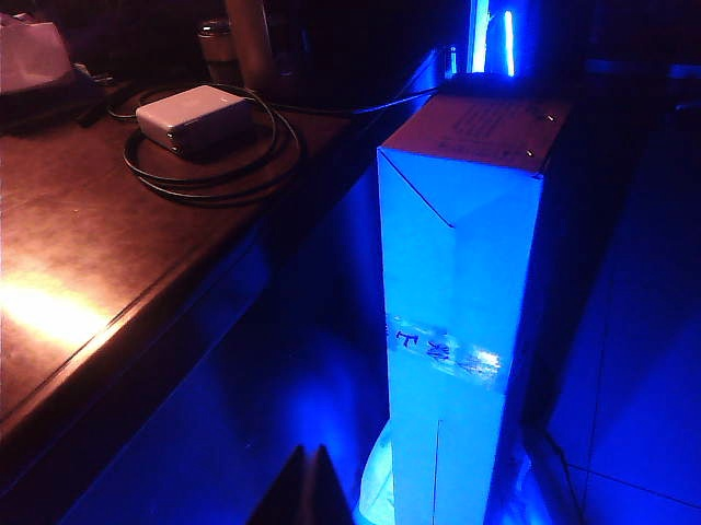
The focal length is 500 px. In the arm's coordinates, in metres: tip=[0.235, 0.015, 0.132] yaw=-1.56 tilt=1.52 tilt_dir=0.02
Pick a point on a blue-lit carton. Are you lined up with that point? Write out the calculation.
Blue-lit carton: pixel (467, 306)
Where the gripper would land if lowered vertically: below the picture
Gap right in the picture ≈ 0.073 m
Gap up in the picture ≈ 0.244 m
Picture right, in the arm's axes = (cos(yaw), sin(yaw)) = (cos(-1.56), sin(-1.56)) = (0.011, -1.000)
Picture up, in the arm's axes = (-sin(yaw), cos(yaw)) = (1.000, 0.011)
Move = gap right * picture right + gap up * picture up = 0.073 * (0.011, -1.000) + 0.244 * (1.000, 0.011) = (0.245, -0.070) m
New position = tip + move = (0.235, 0.015) + (0.245, -0.070) = (0.480, -0.055) m
Length of the move = sqrt(0.245^2 + (-0.070)^2) = 0.255 m
Lined up (within 0.02 m)? 0.255 >= 0.02, so no
